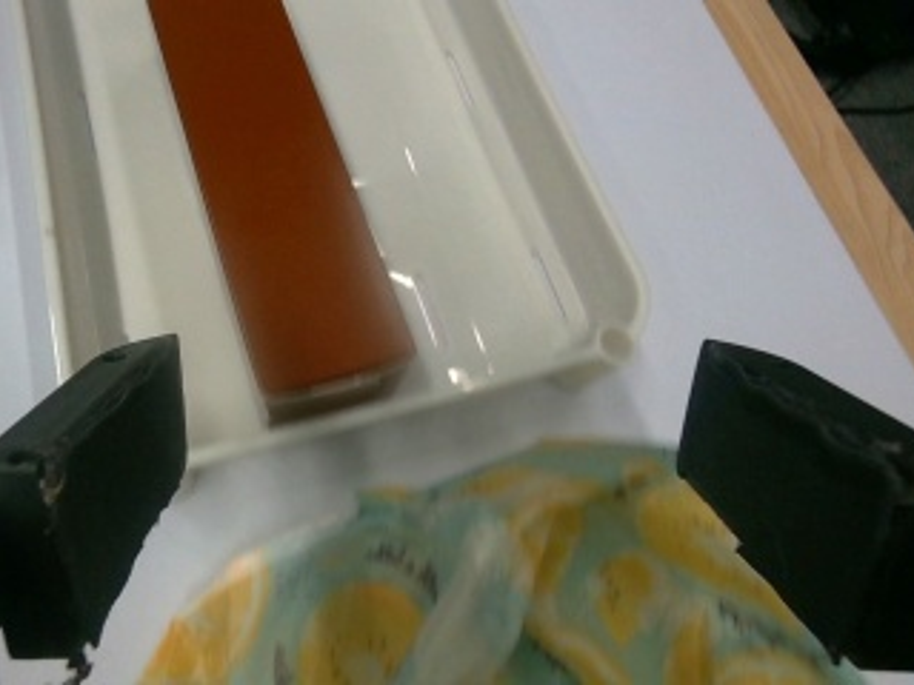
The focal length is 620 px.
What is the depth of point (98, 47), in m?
0.276
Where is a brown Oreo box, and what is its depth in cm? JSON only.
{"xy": [309, 289], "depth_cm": 19.0}
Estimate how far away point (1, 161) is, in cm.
25.1
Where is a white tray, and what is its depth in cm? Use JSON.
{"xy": [506, 258], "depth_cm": 27.1}
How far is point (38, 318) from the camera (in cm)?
23.1
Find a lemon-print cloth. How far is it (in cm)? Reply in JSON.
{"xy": [515, 600], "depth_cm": 14.3}
